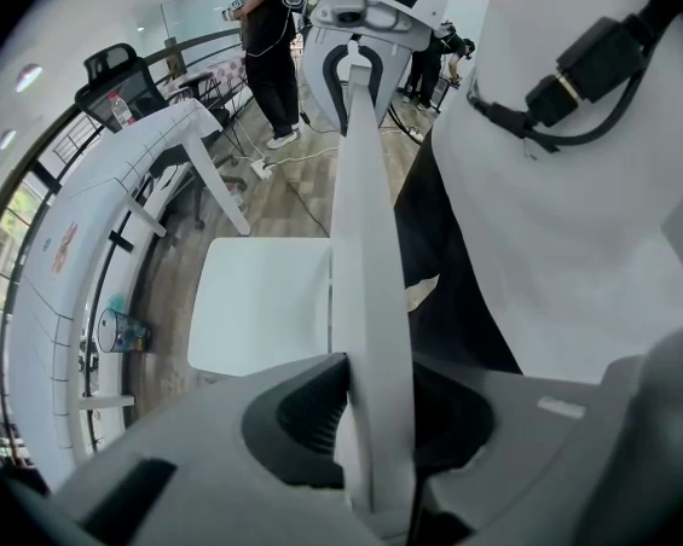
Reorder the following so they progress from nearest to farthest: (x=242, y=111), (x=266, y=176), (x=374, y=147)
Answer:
(x=374, y=147) < (x=266, y=176) < (x=242, y=111)

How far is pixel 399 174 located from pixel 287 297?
1311 mm

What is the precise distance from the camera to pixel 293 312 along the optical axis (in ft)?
1.507

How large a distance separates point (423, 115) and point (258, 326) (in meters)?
2.883

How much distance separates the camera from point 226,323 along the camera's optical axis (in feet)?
1.474

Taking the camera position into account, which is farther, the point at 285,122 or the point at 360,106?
the point at 285,122

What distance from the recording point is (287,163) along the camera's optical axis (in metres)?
1.280

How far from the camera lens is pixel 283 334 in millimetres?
447

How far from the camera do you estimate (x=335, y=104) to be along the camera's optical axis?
0.144 m

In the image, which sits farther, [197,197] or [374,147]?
[197,197]

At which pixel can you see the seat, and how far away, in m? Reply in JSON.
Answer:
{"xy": [260, 303], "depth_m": 0.478}

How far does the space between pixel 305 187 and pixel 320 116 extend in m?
1.192

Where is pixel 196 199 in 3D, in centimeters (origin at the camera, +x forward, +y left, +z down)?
(100.0, 96.9, -47.2)

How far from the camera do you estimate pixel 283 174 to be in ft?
4.055

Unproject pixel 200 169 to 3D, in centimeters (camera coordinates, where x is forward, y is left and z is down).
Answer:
(57.9, 57.6, -40.6)

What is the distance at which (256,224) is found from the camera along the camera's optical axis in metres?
1.079

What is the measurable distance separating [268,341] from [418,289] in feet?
2.618

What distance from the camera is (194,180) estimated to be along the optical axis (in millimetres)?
1034
